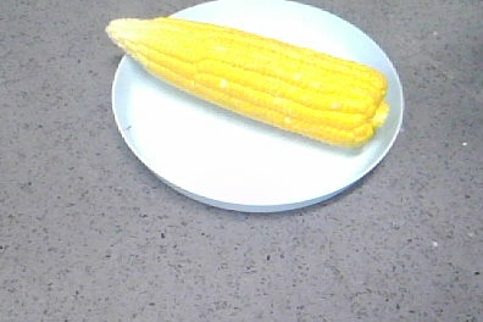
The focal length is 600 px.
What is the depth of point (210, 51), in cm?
35.8
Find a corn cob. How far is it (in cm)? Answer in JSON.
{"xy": [301, 90], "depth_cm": 34.7}
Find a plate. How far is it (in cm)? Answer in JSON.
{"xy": [231, 161], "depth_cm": 36.8}
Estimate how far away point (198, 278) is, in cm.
32.8
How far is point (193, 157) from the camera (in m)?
0.368
